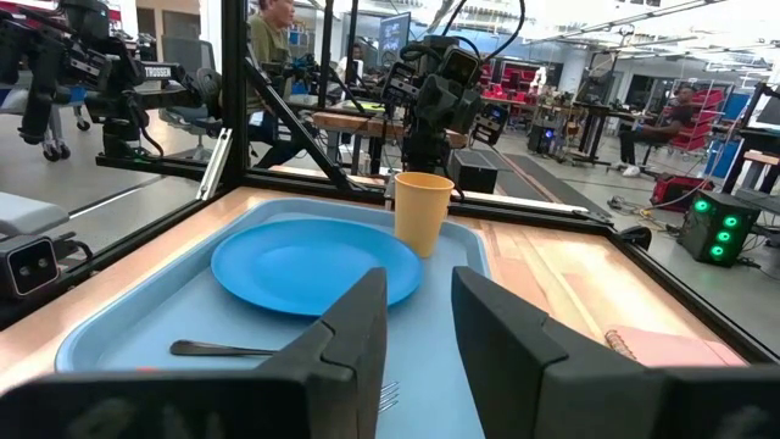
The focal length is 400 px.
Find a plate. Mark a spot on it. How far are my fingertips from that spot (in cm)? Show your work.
Where the fingertips would meet: at (428, 288), depth ≈ 10.9 cm
Plate: at (315, 264), depth ≈ 50.4 cm
Forward = object depth - fingertip depth = 50.4 - 10.9 = 39.5 cm
Right of the fingertips ≈ -10.5 cm
Down from the fingertips ≈ 3.6 cm
Total distance = sqrt(forward^2 + right^2 + down^2) = sqrt(39.5^2 + (-10.5)^2 + 3.6^2) = 41.0 cm
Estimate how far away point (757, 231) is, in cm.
367.2
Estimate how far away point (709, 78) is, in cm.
490.2
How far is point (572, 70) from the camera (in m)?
5.298
